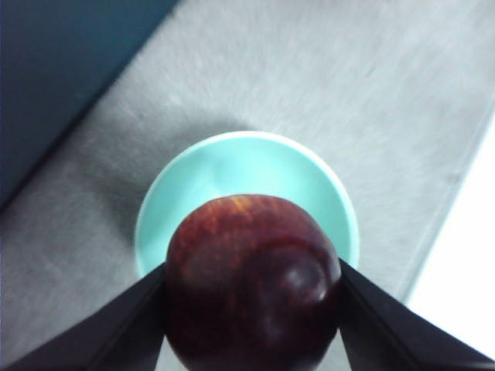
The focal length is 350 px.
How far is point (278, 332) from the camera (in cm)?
8.9
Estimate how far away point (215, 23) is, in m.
0.262
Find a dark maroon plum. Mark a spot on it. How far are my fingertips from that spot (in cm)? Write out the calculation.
Where the fingertips would meet: pixel (256, 270), depth ~ 12.3 cm
Dark maroon plum: pixel (253, 268), depth ~ 9.1 cm
Ahead = object depth - fingertip depth = 9.1 - 12.3 = -3.2 cm
Right of the fingertips ~ -0.1 cm
Down from the fingertips ~ -0.8 cm
Distance = sqrt(ahead**2 + right**2 + down**2) = sqrt((-3.2)**2 + (-0.1)**2 + (-0.8)**2) = 3.3 cm
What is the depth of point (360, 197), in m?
0.264
